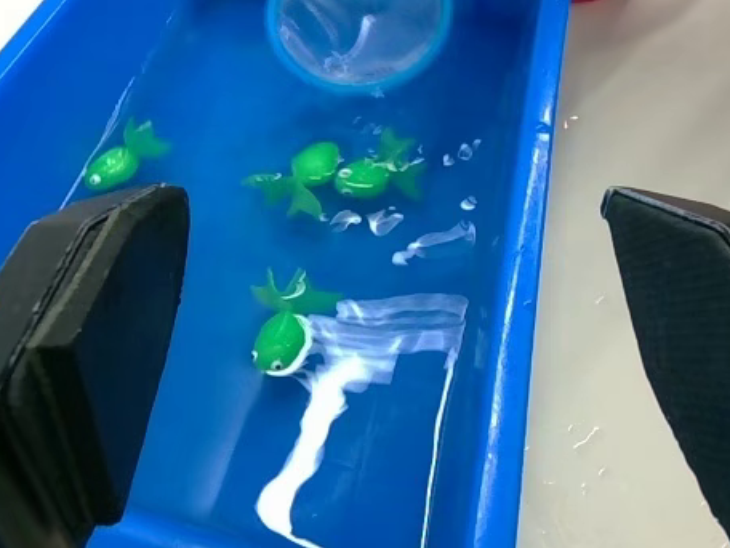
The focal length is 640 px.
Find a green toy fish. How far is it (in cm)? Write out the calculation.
Position in the image: (365, 177)
Edge pixels: (353, 162), (425, 164)
Apparent size = sqrt((425 - 353)^2 + (164 - 162)^2) = 72 px
True size: about 3.0 cm
Distance from the camera = focal length * true size / apparent size = 640 * 3.0 / 72 = 26.7 cm
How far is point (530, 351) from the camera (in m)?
0.161
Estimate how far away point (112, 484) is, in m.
0.068
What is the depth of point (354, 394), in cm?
21.3
